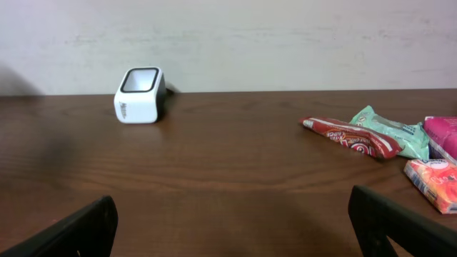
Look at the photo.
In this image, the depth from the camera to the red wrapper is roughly 371mm.
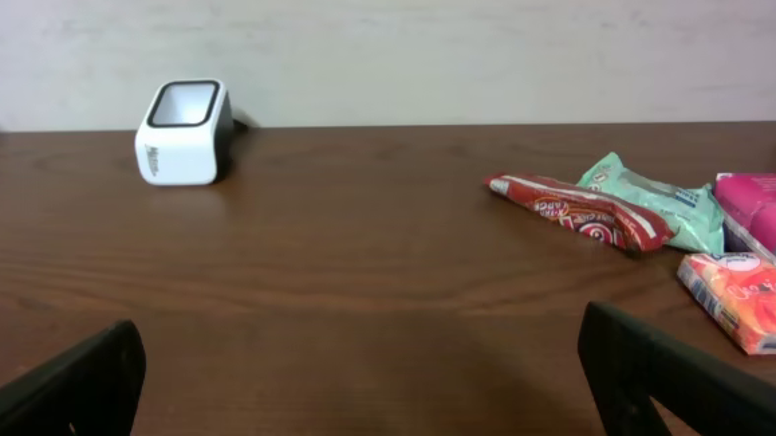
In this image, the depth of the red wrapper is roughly 373mm.
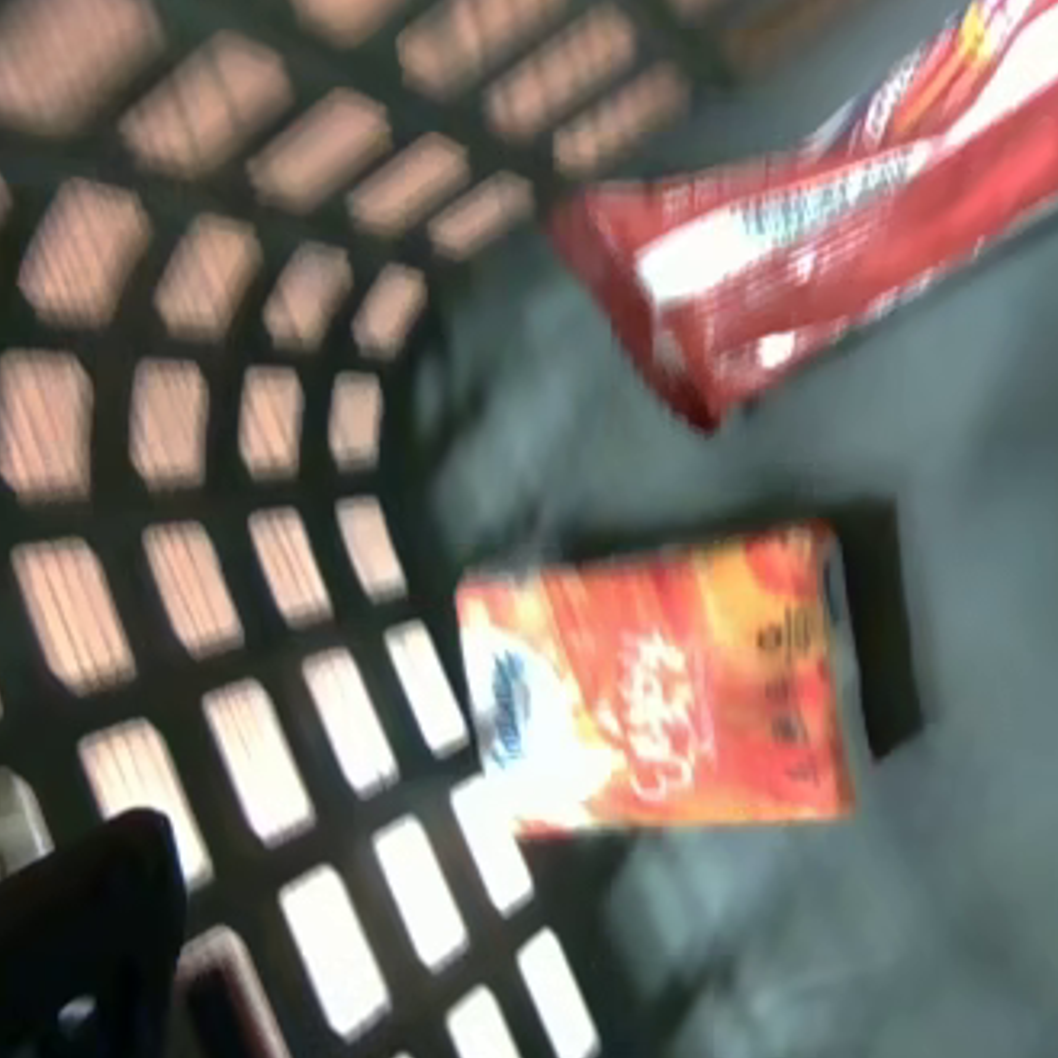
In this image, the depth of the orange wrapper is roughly 188mm.
